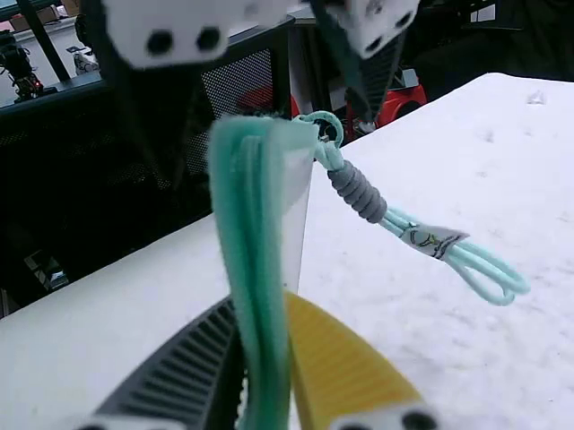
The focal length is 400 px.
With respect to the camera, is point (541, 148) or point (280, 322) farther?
point (541, 148)

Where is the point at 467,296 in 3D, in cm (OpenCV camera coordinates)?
(14.4, 6.8, 32.4)

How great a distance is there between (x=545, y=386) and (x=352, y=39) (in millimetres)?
237

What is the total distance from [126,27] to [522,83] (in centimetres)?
68.6

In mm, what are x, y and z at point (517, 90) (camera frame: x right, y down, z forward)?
(351, -184, 617)

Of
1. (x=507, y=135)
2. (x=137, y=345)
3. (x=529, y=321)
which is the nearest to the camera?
(x=529, y=321)

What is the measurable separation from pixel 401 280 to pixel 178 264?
25.6 centimetres

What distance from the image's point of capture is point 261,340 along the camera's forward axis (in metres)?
0.109

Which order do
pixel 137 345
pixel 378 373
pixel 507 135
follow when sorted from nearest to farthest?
pixel 378 373 → pixel 137 345 → pixel 507 135

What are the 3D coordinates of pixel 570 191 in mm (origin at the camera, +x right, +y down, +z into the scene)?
(280, -21, 400)

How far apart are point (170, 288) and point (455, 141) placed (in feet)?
1.327

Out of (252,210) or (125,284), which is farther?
(125,284)

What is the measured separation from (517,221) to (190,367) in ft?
1.233

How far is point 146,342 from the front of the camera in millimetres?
379

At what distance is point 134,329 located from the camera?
1.310 feet

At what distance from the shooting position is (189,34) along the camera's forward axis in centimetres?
10.6

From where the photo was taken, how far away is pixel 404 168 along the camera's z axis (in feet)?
1.694

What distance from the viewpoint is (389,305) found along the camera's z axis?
0.337m

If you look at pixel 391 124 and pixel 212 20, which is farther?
pixel 391 124

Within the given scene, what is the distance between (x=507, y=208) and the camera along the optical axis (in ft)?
1.320

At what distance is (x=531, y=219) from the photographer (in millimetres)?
380

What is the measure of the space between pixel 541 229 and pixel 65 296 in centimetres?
51.2

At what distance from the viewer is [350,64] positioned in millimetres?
192
